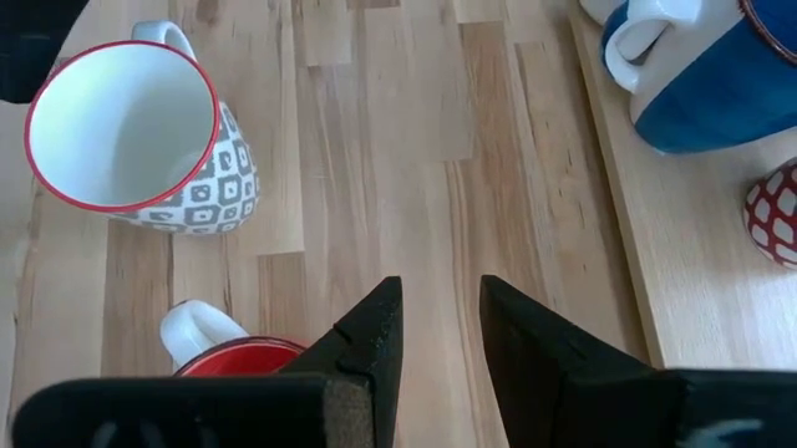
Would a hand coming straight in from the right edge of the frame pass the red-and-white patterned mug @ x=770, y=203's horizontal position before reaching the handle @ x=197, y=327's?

yes

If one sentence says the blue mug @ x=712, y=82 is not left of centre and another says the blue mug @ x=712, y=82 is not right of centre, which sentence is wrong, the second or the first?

the second

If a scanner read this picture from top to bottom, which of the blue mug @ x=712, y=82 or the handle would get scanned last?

the handle

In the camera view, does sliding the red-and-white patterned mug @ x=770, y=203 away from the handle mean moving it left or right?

right

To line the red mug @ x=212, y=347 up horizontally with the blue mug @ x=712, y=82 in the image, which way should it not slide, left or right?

left

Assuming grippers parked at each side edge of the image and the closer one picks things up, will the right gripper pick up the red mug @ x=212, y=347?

no

